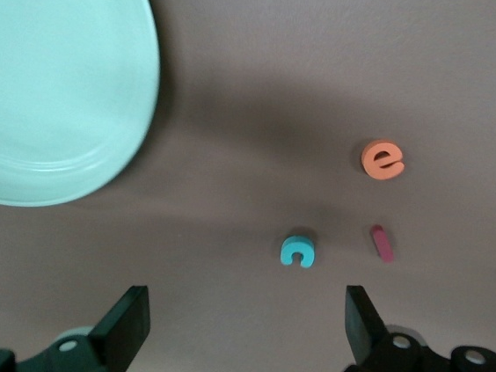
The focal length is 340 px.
Prompt: Which way is the pale green plate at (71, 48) from the hand, and how far along each of the hand's axes in centimeters? A rough figure will do. Tell me briefly.
Response: Approximately 11 cm left, 13 cm up and 5 cm forward.

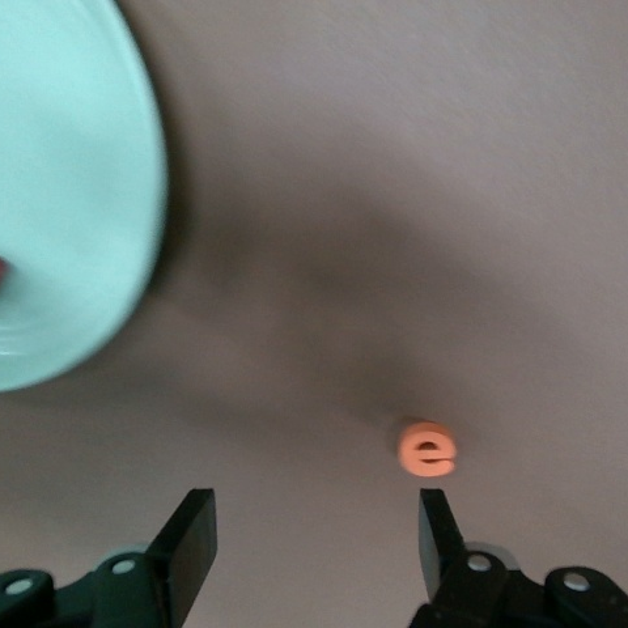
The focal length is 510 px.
Prompt: Which way is the green plate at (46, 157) from the hand, and how far along each of the hand's axes in centimeters? A rough figure will do. Tell me briefly.
Response: Approximately 11 cm left, 12 cm up and 4 cm forward.

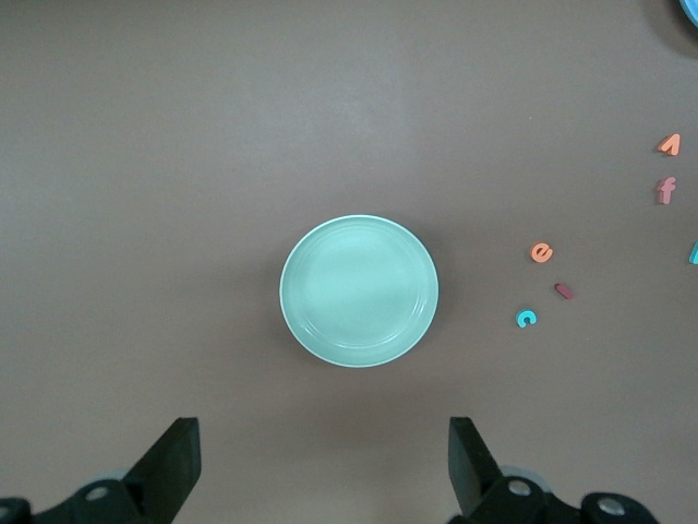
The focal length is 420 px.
Prompt: Which way is the green plate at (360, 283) from the hand, and how far along each of the hand's axes in centimeters? A rough figure will do. Tell me briefly.
Response: Approximately 2 cm right, 1 cm up and 38 cm forward.

